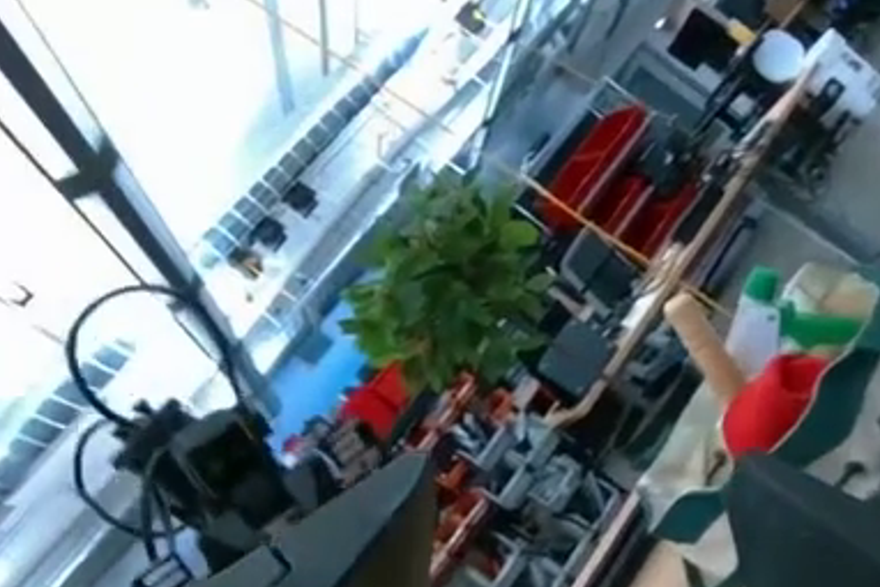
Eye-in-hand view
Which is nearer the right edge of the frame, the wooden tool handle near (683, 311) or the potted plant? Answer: the wooden tool handle
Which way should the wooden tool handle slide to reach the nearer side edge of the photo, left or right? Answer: right
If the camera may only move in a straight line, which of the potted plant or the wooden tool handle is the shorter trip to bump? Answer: the wooden tool handle
